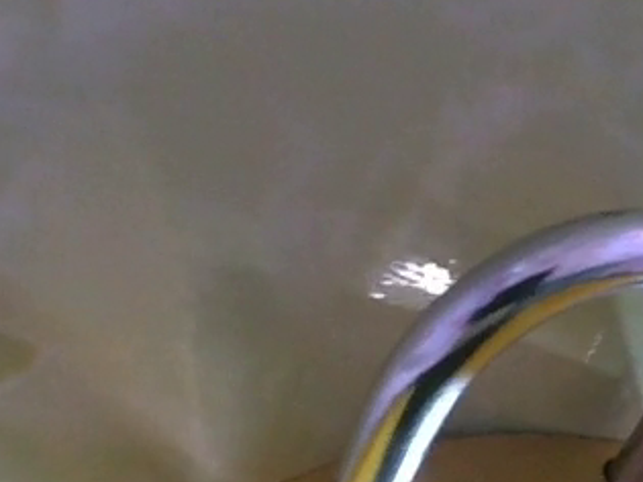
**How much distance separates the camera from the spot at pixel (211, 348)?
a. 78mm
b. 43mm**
a

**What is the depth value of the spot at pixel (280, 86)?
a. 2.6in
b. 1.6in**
a

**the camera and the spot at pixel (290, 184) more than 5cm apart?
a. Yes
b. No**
a

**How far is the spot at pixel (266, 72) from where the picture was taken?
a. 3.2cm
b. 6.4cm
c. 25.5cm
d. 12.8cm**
b

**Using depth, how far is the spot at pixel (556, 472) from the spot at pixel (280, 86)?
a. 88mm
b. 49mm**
b

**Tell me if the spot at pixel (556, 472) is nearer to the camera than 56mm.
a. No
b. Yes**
a

